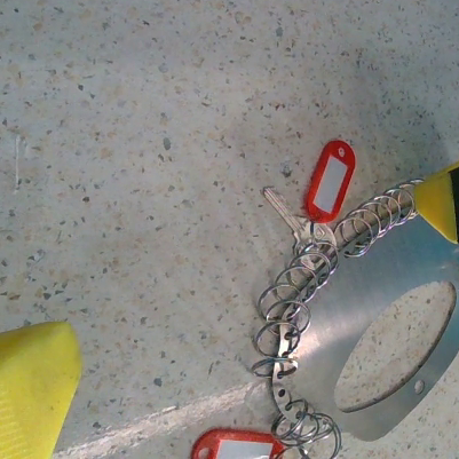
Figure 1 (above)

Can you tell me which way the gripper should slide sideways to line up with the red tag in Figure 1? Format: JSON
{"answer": "right"}
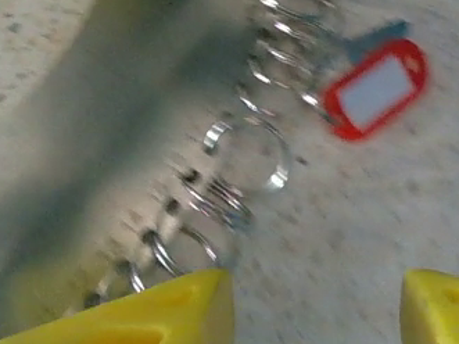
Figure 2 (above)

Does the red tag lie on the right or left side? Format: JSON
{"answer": "right"}
